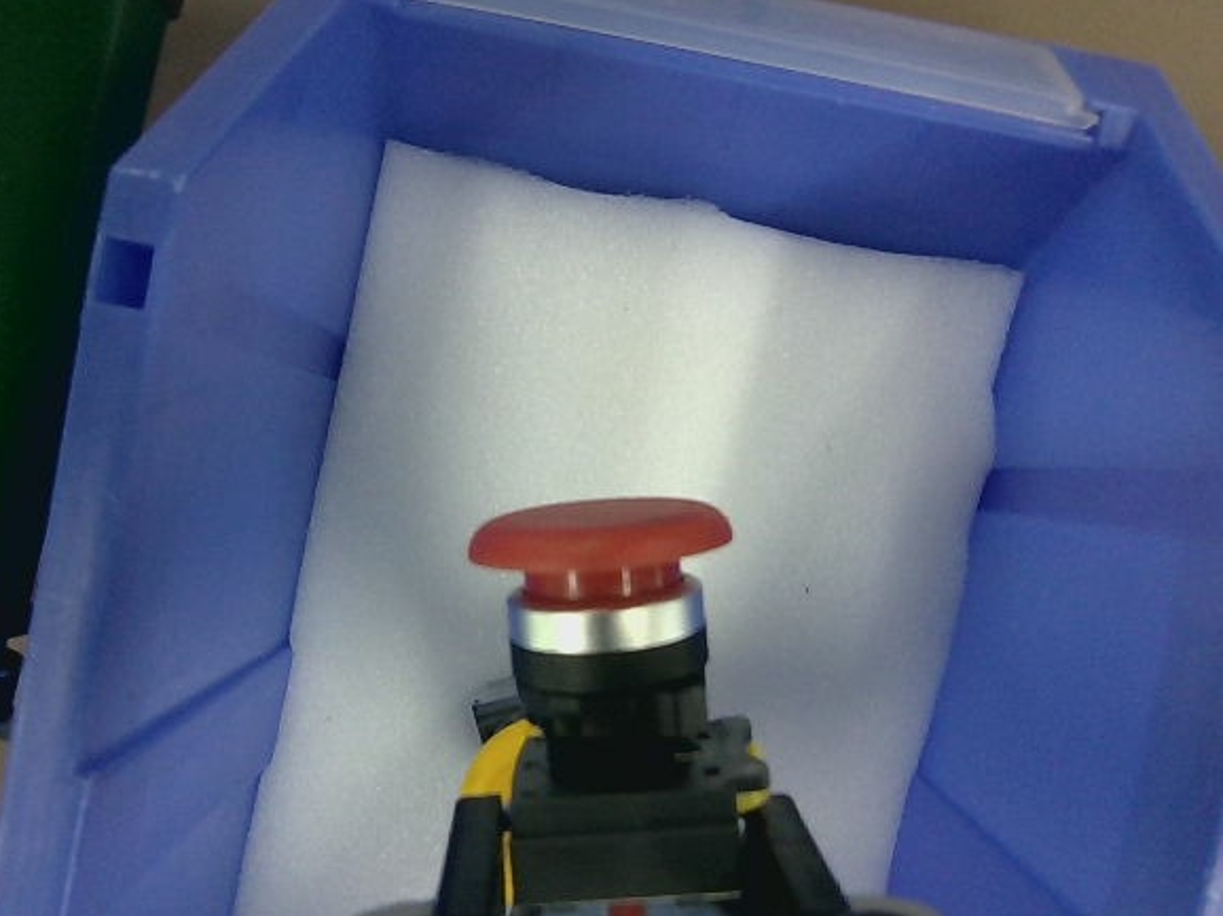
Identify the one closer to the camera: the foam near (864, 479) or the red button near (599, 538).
The red button

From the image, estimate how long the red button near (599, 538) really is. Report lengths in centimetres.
3.8 cm

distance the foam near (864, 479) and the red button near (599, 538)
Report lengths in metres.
0.123 m

